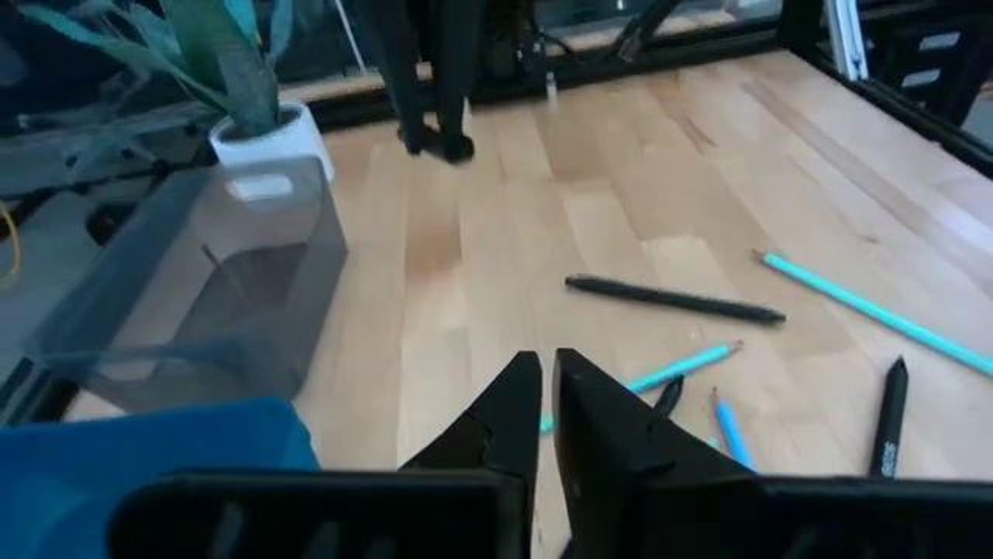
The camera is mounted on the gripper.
- If a marble started at the grey bin at pixel (188, 320) and rolled straight toward the left edge of the photo, would it cross the photo's centre line?
= no
- Pulling the grey bin at pixel (188, 320) to centre it in the picture: is the trailing edge its left or right side?
= left
